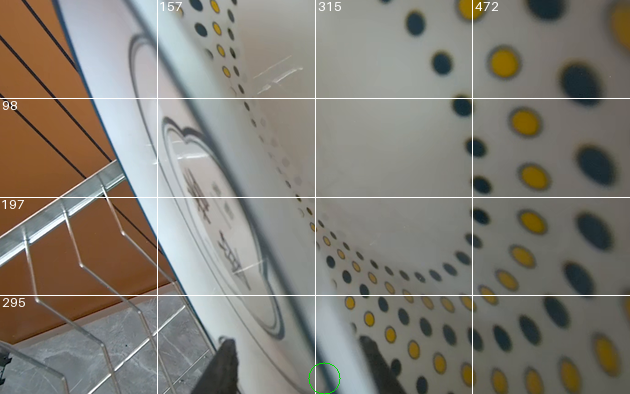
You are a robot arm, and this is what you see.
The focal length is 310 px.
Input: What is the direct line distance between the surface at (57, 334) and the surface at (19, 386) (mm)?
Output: 75 millimeters
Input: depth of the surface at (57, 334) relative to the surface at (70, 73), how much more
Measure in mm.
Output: 228 millimeters
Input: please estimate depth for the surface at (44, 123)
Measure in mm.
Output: 294 millimeters
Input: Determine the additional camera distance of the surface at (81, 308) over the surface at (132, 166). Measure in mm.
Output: 361 millimeters
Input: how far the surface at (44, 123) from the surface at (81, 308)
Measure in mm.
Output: 346 millimeters
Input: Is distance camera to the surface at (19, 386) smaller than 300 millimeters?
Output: nope
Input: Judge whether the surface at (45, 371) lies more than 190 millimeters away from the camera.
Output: yep
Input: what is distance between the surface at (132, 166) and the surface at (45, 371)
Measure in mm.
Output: 521 millimeters
